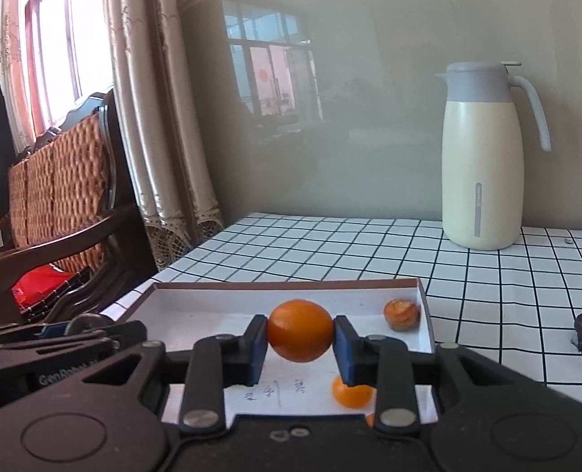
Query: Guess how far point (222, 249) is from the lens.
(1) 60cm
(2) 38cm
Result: (1) 60cm
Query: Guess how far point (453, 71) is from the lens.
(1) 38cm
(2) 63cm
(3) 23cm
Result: (1) 38cm
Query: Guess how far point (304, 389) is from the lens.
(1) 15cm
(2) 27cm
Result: (2) 27cm
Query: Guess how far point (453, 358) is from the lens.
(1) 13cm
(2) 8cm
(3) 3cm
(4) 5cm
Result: (2) 8cm
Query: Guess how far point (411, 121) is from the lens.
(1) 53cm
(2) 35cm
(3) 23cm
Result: (1) 53cm
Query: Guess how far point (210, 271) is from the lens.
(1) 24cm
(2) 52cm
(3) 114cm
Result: (2) 52cm
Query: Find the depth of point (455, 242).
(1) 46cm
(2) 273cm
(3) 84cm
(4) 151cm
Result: (1) 46cm
